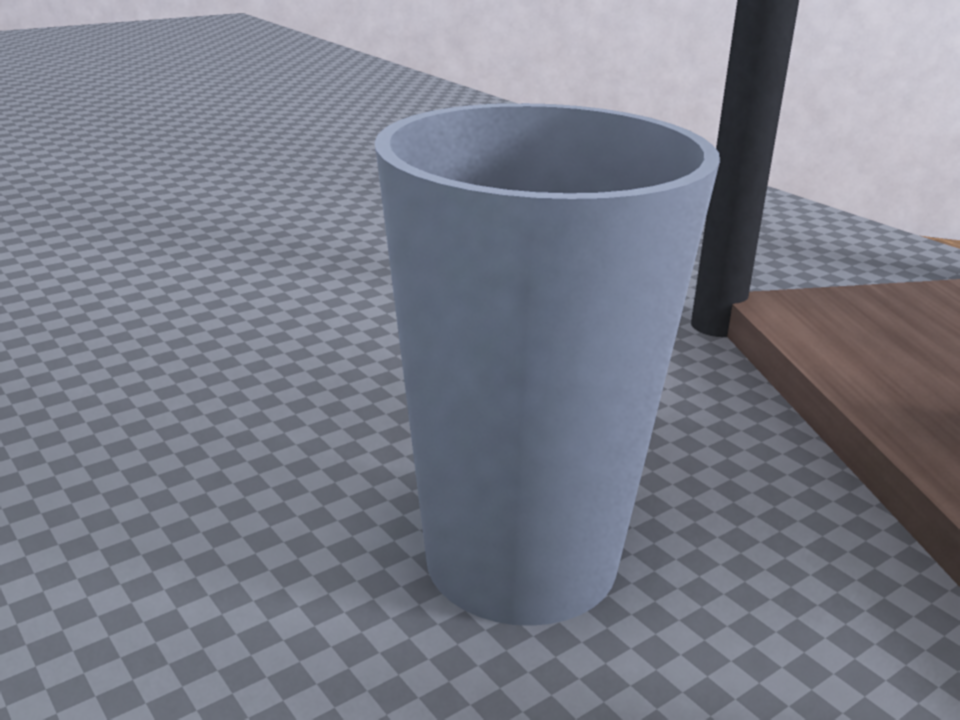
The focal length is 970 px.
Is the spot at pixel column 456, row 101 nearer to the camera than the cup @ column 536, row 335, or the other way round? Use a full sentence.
In the depth comparison of the cup @ column 536, row 335 and the spot at pixel column 456, row 101, the closer one is the cup @ column 536, row 335.
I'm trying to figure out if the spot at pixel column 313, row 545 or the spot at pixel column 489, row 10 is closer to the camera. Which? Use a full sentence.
Of the spot at pixel column 489, row 10 and the spot at pixel column 313, row 545, the one nearer the lens is the spot at pixel column 313, row 545.
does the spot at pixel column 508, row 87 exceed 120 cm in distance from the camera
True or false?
true
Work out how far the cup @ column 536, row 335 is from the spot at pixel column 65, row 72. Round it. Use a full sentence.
The real-world distance between the cup @ column 536, row 335 and the spot at pixel column 65, row 72 is approximately 69 cm.
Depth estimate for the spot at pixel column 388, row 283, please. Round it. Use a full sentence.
In this image, the depth of the spot at pixel column 388, row 283 is roughly 41 cm.
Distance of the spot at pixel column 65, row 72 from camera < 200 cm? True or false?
true
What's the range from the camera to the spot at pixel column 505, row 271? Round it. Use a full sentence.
The camera is separated from the spot at pixel column 505, row 271 by 18 cm.
